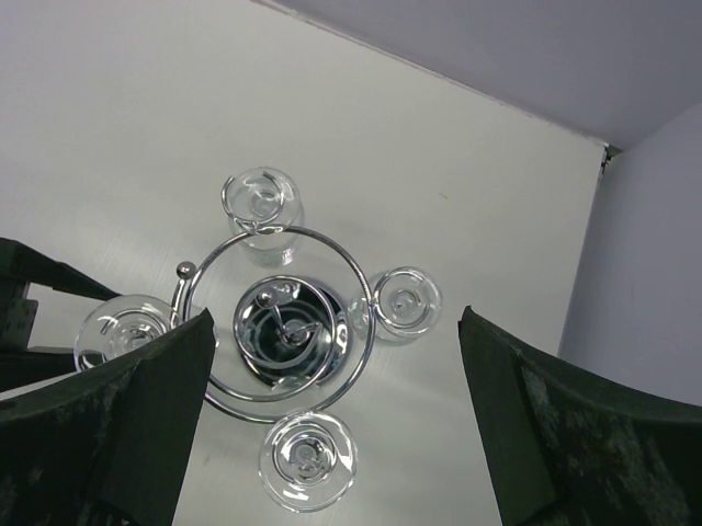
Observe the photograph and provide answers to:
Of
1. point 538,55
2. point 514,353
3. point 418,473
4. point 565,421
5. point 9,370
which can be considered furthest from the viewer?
point 538,55

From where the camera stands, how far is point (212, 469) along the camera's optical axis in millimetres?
503

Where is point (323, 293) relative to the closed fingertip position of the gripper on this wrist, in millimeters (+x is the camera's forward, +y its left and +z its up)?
(406, 34, -16)

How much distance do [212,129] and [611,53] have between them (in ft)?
1.737

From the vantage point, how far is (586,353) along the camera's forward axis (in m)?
0.577

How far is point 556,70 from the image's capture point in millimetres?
588

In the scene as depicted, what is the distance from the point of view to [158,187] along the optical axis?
0.566 metres

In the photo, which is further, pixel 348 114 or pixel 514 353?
pixel 348 114

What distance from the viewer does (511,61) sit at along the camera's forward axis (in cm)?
60.1

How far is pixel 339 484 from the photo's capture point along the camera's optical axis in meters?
0.305

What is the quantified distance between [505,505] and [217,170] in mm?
559

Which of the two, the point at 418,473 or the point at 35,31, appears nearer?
the point at 418,473

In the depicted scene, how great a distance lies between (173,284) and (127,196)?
13.3cm

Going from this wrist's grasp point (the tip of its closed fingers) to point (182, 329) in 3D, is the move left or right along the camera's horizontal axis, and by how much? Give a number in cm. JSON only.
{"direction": "left", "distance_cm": 4.5}

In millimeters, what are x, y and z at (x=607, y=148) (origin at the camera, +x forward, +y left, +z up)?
(681, -404, 187)

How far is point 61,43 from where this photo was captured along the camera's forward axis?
1.940ft

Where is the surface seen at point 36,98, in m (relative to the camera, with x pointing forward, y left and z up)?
(0.570, 0.425, 0.224)

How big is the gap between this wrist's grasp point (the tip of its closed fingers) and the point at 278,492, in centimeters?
20.7

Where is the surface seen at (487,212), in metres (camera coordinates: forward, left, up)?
(0.623, -0.193, 0.077)

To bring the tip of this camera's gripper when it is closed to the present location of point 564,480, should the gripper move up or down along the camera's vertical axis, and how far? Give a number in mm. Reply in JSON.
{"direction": "down", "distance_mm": 19}

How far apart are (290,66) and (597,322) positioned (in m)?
0.568

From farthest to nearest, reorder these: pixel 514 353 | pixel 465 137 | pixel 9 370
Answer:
pixel 465 137 > pixel 9 370 > pixel 514 353

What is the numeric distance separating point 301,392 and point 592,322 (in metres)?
0.406

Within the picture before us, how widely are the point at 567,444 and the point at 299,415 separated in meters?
0.259

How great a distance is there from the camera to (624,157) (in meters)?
0.668

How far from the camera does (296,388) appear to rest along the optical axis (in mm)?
533

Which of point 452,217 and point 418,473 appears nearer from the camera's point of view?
point 418,473
